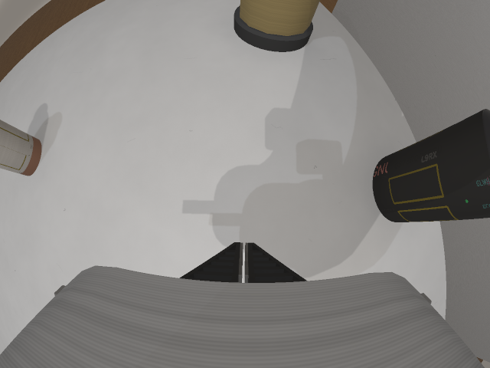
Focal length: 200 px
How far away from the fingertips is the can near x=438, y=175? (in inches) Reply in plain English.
roughly 5 in
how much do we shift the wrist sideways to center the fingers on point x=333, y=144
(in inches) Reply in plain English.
Something like 3 in to the right.
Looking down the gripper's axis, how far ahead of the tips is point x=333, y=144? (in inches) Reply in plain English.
Approx. 4 in.
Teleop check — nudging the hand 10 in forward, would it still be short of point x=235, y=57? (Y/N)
N.
